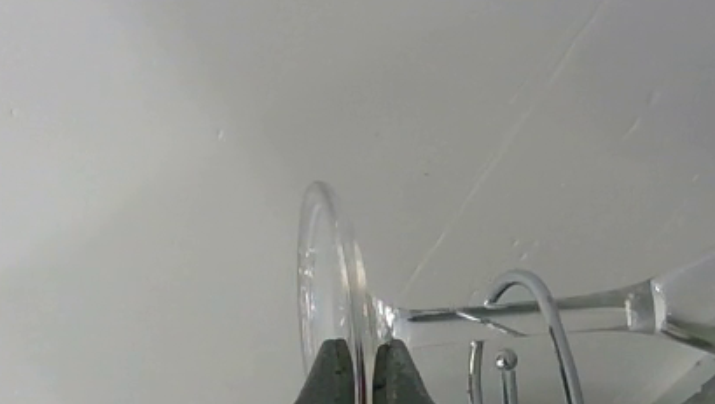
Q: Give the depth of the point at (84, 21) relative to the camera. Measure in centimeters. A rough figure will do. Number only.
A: 41
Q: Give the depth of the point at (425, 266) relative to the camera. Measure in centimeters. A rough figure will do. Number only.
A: 51
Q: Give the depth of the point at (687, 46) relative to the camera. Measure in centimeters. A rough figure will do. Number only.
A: 41
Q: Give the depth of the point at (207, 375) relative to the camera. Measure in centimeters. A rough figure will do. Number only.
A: 58
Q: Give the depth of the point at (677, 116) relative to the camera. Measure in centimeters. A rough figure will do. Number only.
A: 44
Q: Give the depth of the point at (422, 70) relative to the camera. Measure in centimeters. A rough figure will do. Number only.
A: 42
